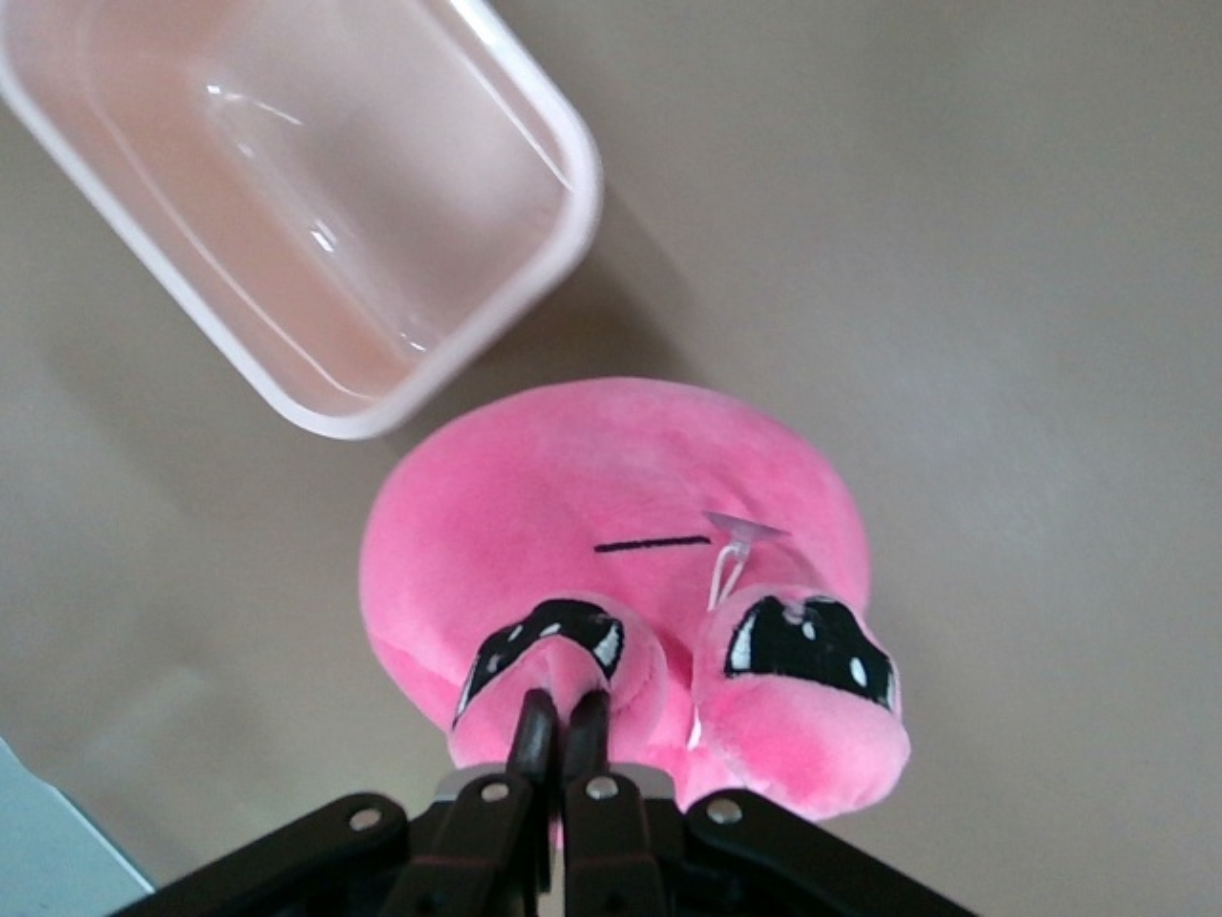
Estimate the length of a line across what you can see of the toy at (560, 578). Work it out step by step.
Real size ~ 15.7 cm
Edges: (361, 556), (864, 614)
Size in the image = sqrt((864 - 361)**2 + (614 - 556)**2) = 506 px
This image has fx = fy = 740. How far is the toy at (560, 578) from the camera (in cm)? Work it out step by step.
Depth = focal length * real size / size in the image = 740 * 15.7 / 506 = 23.0 cm
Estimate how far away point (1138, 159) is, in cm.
45.5
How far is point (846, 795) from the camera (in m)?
0.17
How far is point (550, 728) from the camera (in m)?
0.14
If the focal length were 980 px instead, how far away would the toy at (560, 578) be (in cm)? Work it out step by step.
Depth = focal length * real size / size in the image = 980 * 15.7 / 506 = 30.4 cm
